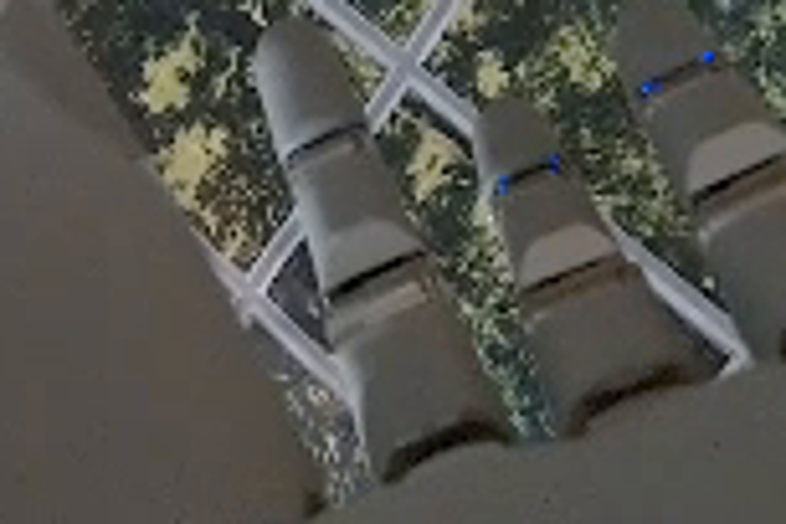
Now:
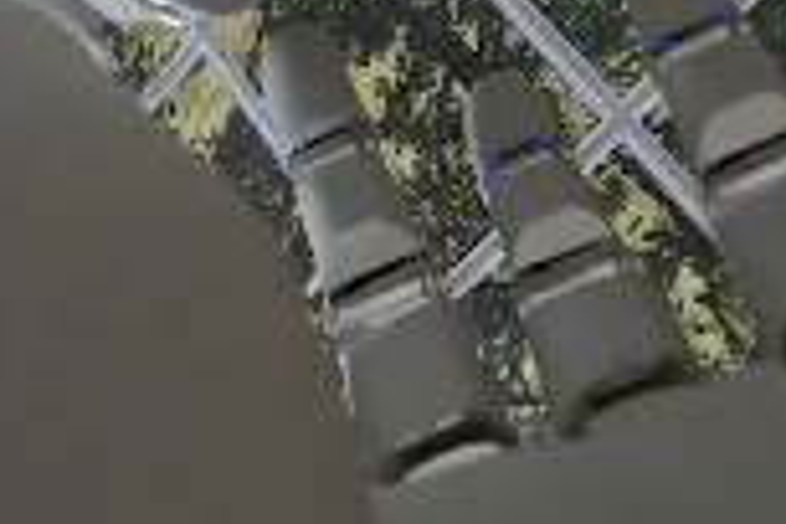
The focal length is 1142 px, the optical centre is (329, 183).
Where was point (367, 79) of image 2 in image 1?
[161, 69]
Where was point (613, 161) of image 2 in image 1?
[401, 107]
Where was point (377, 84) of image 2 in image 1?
[172, 72]
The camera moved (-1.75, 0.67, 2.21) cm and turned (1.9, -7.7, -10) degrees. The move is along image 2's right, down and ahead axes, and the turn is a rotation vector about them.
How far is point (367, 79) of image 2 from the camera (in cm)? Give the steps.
In image 1: (161, 69)
Lens distortion: small, but non-square pixels can throw off triangulation
Depth by eye: about 58.2 cm
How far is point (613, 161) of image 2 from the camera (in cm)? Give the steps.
In image 1: (401, 107)
Lens distortion: small
Corrected for the turn = (401, 107) rotated by (-1.9, 7.7, 10) degrees = (565, 171)
Disparity in x = 565 - 613 = -48 px
Pixels from centre = 565 - 329 = 236 px
Depth = (focal length * move right - pixels from centre * move ahead) / disparity = (1142 * (-1.75) - 236 * 2.21) / (-48) = (-1998.5 - 521.56) / (-48) = -2520.06 / (-48) = 52.5 cm
